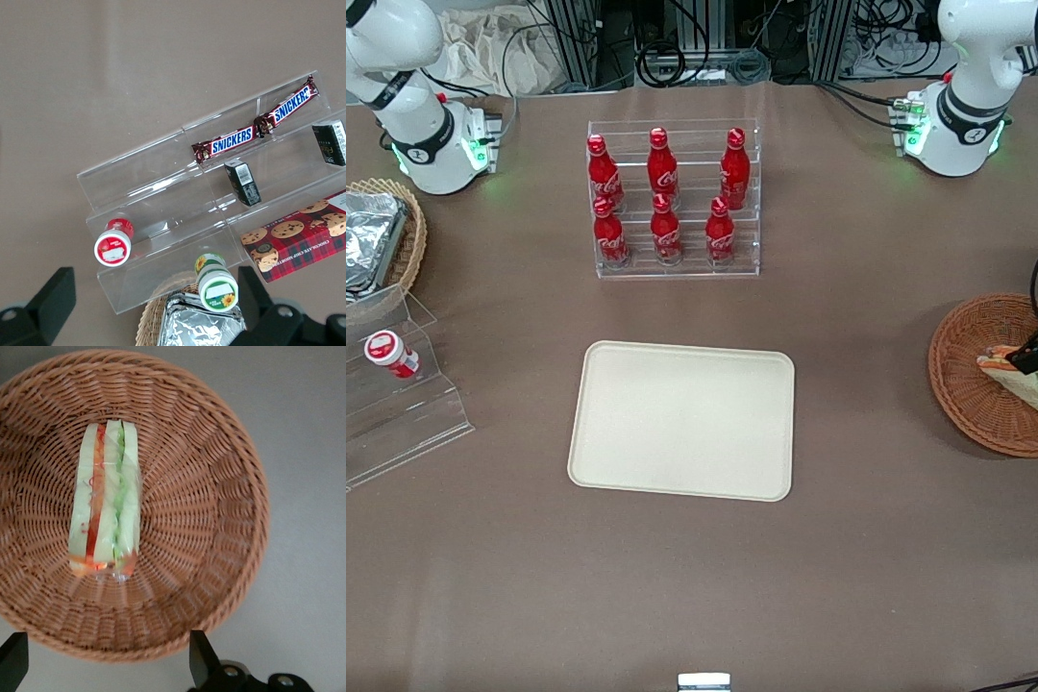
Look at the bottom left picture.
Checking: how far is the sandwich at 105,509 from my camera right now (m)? Around 0.242 metres
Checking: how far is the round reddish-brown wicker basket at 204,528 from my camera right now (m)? Around 0.301 metres
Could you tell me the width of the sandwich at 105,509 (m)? Around 0.058 metres
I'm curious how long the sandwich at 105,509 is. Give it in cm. Around 13.7 centimetres
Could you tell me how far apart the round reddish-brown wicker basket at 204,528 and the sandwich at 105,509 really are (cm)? Around 11.5 centimetres
